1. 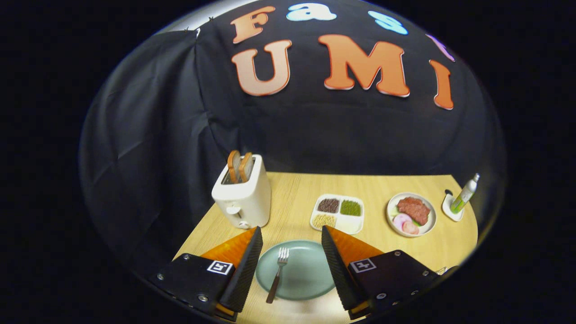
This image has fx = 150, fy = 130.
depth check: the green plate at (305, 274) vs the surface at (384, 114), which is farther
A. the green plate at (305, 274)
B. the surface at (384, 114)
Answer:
B
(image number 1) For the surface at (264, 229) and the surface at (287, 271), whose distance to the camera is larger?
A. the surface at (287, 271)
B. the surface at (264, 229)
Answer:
B
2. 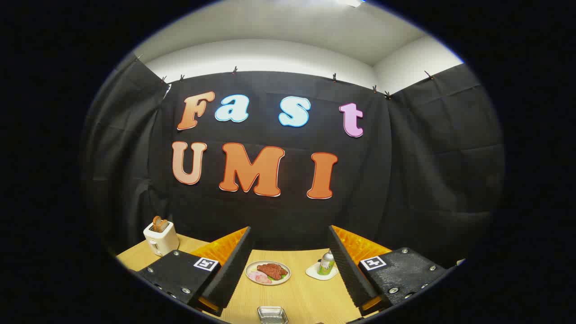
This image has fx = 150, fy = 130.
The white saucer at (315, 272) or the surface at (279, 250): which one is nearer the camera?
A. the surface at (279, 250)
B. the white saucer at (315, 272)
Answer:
B
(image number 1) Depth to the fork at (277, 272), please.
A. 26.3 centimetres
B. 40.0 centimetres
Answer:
A
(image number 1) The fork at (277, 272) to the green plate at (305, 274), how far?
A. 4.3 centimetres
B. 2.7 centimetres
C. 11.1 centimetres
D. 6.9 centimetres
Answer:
D
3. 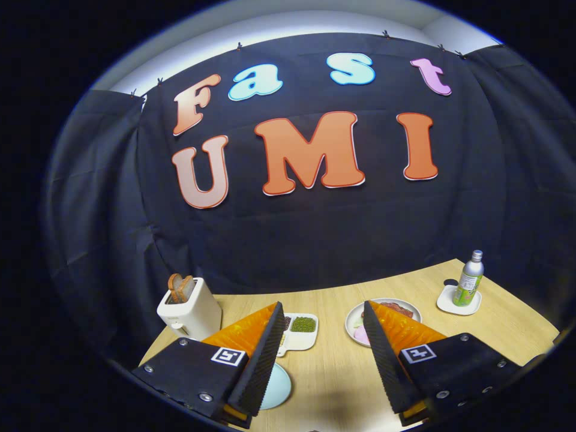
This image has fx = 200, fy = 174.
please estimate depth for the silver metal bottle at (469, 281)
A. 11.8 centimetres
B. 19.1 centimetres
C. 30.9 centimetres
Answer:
C
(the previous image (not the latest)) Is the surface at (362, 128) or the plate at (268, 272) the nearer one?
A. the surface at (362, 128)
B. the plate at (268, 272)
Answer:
B
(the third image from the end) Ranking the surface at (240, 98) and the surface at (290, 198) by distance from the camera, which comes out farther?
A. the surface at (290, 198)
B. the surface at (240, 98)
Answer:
B
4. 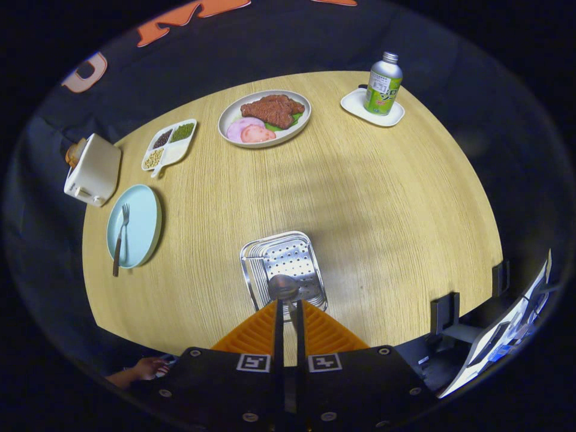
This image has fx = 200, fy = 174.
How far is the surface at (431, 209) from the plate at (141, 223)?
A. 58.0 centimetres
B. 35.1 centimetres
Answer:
A
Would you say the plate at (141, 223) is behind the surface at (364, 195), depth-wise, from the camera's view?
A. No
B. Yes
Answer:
B
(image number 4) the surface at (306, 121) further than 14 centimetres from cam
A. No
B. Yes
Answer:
B
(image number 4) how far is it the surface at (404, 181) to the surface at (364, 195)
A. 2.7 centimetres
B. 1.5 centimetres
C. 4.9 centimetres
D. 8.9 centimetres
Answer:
D
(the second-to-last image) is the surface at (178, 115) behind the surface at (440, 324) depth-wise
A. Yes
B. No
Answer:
A
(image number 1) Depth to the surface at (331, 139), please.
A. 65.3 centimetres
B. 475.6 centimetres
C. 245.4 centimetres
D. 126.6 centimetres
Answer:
A
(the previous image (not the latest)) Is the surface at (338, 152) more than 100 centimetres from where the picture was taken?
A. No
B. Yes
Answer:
A
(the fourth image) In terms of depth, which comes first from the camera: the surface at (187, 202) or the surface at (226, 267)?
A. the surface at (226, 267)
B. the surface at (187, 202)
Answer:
A
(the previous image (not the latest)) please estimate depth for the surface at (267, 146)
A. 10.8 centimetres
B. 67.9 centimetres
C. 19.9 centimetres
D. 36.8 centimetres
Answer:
B
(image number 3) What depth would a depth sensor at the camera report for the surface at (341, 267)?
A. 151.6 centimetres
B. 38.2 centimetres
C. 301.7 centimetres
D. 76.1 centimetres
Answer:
D
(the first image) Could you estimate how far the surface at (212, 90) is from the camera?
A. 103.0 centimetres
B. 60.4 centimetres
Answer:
B
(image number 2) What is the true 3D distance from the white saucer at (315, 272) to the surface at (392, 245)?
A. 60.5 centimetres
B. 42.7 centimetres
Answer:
A
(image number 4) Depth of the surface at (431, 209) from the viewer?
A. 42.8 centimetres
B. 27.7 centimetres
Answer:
B
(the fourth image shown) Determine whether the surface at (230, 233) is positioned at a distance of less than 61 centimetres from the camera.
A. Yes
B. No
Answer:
A
